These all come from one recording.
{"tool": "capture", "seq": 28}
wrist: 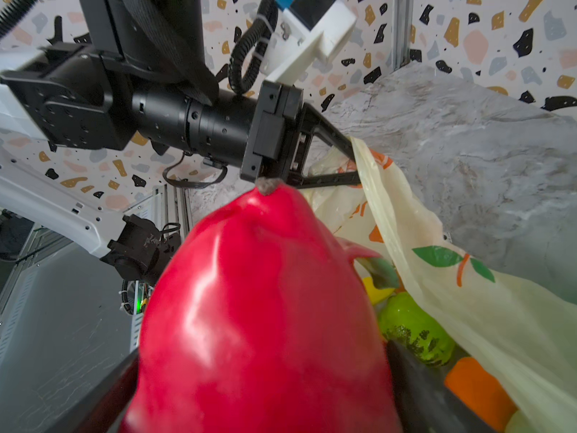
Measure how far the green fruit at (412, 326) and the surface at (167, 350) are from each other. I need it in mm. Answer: 266 mm.
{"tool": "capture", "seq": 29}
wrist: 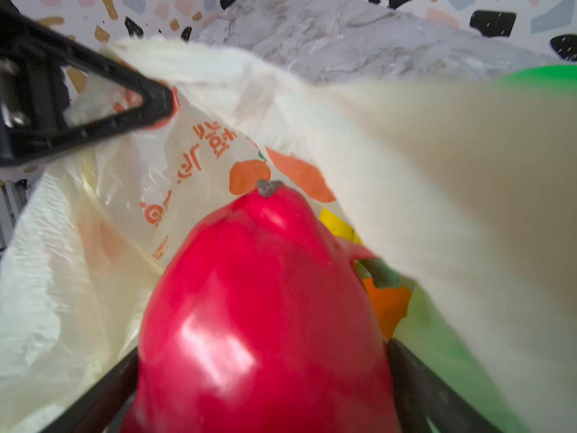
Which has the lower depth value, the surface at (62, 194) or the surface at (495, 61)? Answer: The surface at (62, 194).
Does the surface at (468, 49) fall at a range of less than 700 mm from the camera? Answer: Yes.
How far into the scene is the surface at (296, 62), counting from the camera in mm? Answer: 437 mm.
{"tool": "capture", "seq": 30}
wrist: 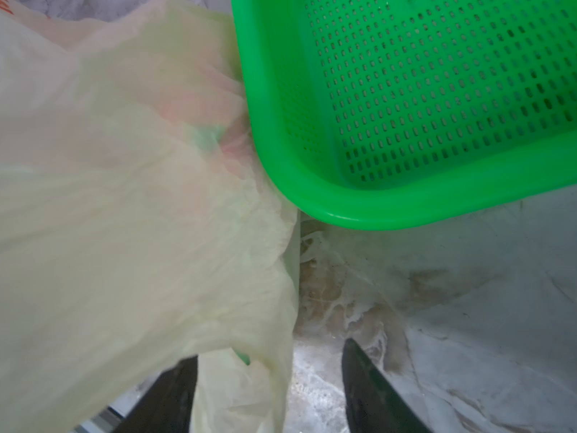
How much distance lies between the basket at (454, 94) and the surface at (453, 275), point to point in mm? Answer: 131 mm.
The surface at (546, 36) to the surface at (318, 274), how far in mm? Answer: 233 mm.
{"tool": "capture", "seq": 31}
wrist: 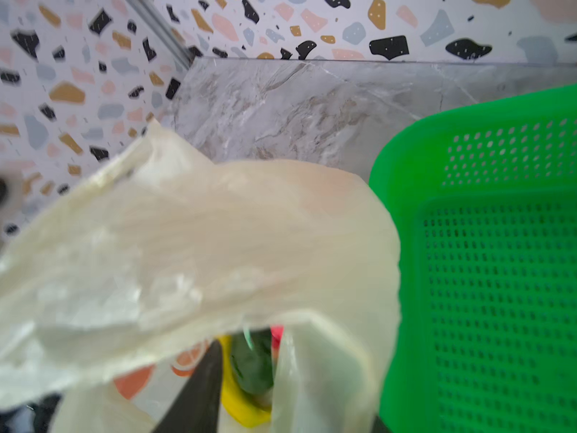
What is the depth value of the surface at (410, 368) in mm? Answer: 245 mm.
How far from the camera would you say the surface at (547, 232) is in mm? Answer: 242 mm.
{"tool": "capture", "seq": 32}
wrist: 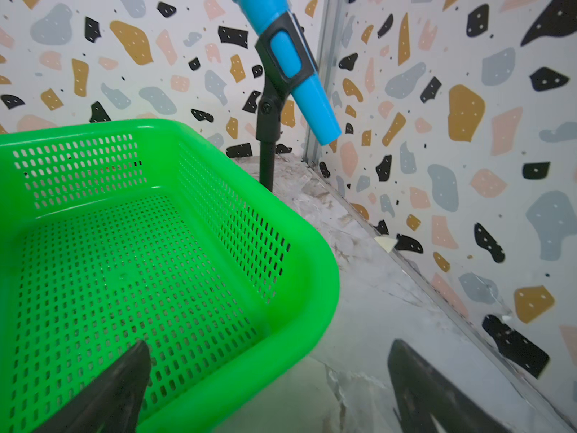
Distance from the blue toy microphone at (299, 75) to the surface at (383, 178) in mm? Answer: 271 mm.
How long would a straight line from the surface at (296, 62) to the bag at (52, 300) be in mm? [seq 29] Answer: 460 mm.
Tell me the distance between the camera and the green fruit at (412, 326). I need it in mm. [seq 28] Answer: 261 mm.
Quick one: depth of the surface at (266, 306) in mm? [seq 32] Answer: 226 mm.
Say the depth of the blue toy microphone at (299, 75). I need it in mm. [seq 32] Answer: 195 mm.
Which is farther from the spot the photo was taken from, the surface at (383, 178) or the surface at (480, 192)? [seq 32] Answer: The surface at (383, 178).
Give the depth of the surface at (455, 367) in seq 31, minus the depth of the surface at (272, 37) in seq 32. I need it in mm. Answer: 52 mm.
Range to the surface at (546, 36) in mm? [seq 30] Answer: 190 mm.
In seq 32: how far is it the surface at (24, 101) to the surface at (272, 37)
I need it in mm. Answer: 424 mm.
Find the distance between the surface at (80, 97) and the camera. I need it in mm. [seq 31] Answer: 504 mm.
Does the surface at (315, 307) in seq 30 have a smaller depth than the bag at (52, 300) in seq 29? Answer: No.
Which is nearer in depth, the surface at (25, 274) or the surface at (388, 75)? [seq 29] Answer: The surface at (25, 274).
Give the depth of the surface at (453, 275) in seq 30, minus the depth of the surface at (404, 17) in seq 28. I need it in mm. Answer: -466 mm.
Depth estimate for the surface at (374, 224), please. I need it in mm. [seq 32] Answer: 446 mm.
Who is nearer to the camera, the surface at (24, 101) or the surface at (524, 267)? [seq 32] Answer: The surface at (524, 267).
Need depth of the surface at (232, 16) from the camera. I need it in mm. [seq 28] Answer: 527 mm.
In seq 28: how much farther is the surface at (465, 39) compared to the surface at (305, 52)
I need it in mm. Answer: 369 mm.
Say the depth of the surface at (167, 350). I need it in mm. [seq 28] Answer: 59 mm.
